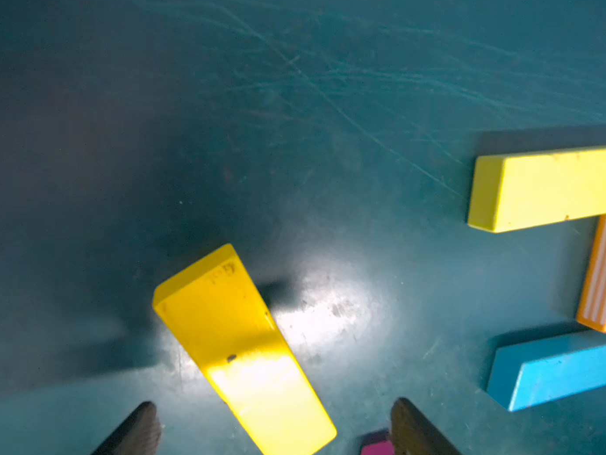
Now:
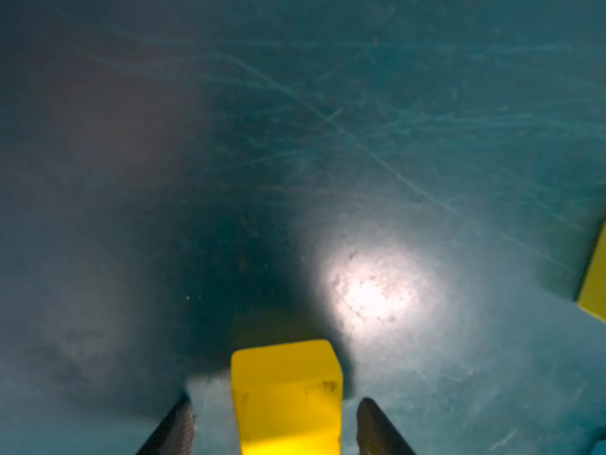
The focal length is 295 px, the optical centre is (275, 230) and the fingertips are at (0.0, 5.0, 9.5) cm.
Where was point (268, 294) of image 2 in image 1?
[246, 202]
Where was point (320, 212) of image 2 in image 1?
[286, 135]
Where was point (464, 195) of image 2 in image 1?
[384, 130]
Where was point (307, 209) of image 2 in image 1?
[276, 131]
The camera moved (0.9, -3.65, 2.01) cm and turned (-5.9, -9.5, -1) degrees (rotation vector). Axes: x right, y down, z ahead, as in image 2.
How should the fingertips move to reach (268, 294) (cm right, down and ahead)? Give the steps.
In image 1: (246, 202)
Lens distortion: small
Corrected for the turn = (246, 202) rotated by (5.9, 9.5, 1) degrees = (296, 171)
Parallax in y = 171 − 294 = -123 px
Pixels from centre = 171 − 230 = -59 px
Depth = (focal length × move down − pixels from centre × move ahead) / parallax = (295 × (-3.65) − (-59) × 2.01) / (-123) = (-1076.75 − (-118.59)) / (-123) = -958.16 / (-123) = 7.8 cm
Right of the camera = (x − centre x) × depth / focal length = (268 − 275) × 7.8 / 295 = -0.2 cm
Down from the camera = (y − centre y) × depth / focal length = (294 − 230) × 7.8 / 295 = 1.7 cm
From the fingertips = (right, down, depth) − fingertips = (-0.2, 1.7, 7.8) − (0.0, 5.0, 9.5) = (-0.2, -3.3, -1.7) cm
Between the fingers? no
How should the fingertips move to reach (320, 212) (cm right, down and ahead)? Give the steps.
In image 1: (286, 135)
Lens distortion: small
Corrected for the turn = (286, 135) rotated by (5.9, 9.5, 1) degrees = (339, 98)
Parallax in y = 98 − 212 = -114 px
Pixels from centre = 98 − 230 = -132 px
Depth = (focal length × move down − pixels from centre × move ahead) / parallax = (295 × (-3.65) − (-132) × 2.01) / (-114) = (-1076.75 − (-265.32)) / (-114) = -811.43 / (-114) = 7.1 cm
Right of the camera = (x − centre x) × depth / focal length = (320 − 275) × 7.1 / 295 = 1.1 cm
Down from the camera = (y − centre y) × depth / focal length = (212 − 230) × 7.1 / 295 = -0.4 cm
From the fingertips = (right, down, depth) − fingertips = (1.1, -0.4, 7.1) − (0.0, 5.0, 9.5) = (1.1, -5.4, -2.4) cm
Between the fingers? no
